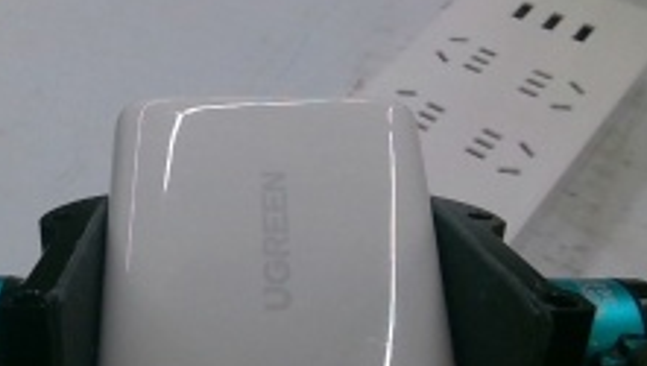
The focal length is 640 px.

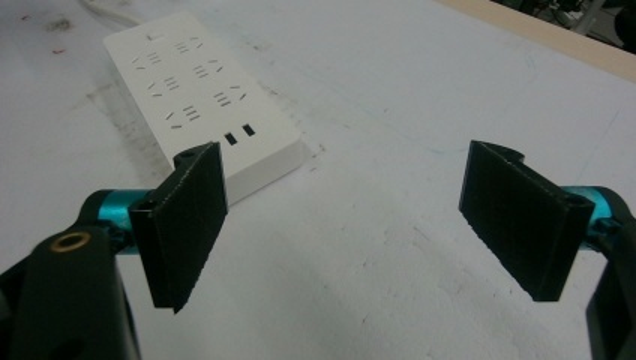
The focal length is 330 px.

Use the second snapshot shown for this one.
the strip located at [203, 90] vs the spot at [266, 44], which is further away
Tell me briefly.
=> The spot at [266, 44] is the more distant one.
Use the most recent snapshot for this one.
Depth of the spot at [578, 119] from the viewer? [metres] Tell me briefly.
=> About 0.268 m.
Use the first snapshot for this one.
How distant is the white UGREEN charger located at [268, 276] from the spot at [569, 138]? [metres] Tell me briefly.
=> Looks like 0.205 m.
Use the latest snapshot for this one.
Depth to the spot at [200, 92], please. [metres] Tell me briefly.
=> Its depth is about 0.251 m.
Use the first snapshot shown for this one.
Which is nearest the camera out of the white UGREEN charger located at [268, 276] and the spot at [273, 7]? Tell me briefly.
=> That would be the white UGREEN charger located at [268, 276].
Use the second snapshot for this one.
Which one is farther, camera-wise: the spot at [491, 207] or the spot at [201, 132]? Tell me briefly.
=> My answer is the spot at [201, 132].
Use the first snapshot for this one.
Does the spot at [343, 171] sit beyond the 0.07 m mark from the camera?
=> Yes
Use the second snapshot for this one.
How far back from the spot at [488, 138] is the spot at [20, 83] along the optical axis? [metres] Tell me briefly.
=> Roughly 0.051 m.
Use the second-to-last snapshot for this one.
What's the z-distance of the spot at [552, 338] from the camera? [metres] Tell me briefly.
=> The spot at [552, 338] sits about 0.075 m away.
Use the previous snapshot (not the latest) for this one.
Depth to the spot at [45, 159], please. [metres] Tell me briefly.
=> 0.297 m.
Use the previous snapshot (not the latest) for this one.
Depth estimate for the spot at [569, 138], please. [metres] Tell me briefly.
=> It's 0.270 m away.
